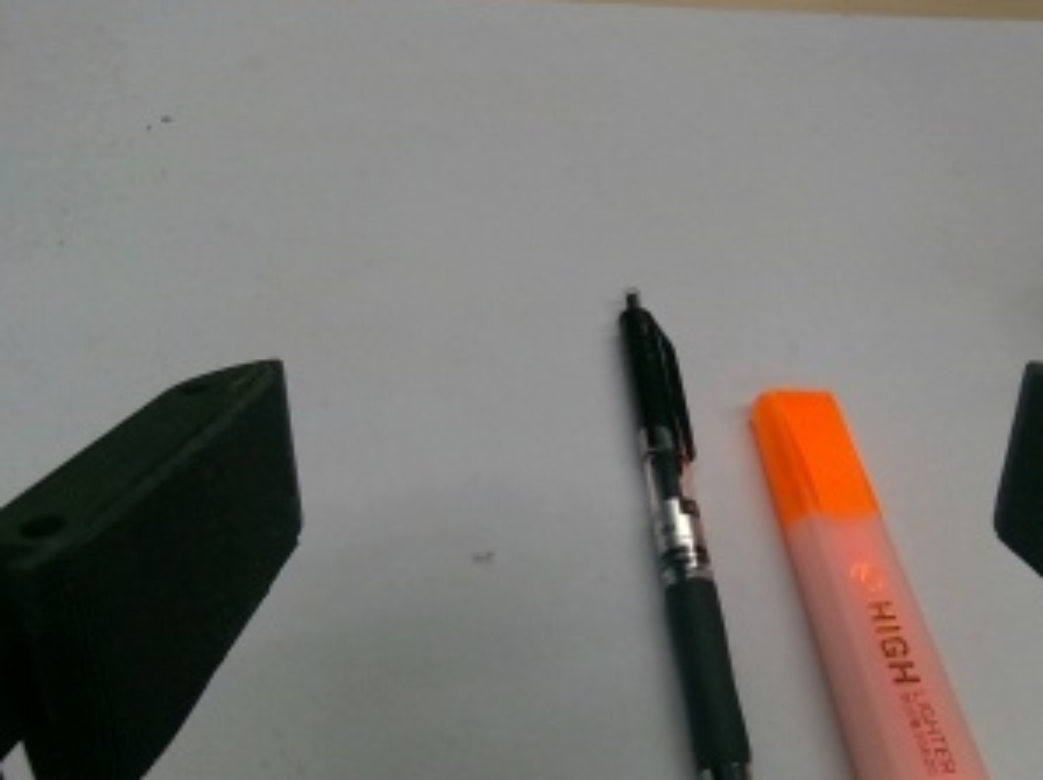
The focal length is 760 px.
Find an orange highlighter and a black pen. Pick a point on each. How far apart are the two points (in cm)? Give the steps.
Orange highlighter: at (862, 610), depth ≈ 17.1 cm
Black pen: at (680, 543), depth ≈ 17.7 cm
Offset in the image plane ≈ 4.3 cm
Depth offset = 17.7 - 17.1 = 0.6 cm
Total distance = √(offset in the image plane² + depth offset²) = √(4.3² + 0.6²) = 4.3 cm
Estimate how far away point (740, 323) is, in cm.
24.3
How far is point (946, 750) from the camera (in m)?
0.152
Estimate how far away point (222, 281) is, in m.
0.213
